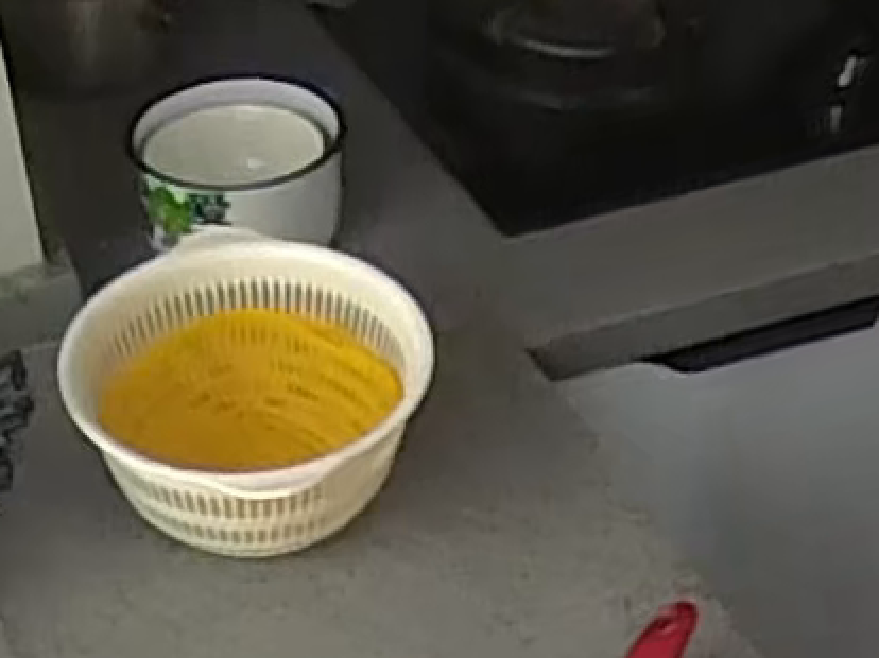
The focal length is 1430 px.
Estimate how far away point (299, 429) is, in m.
0.73
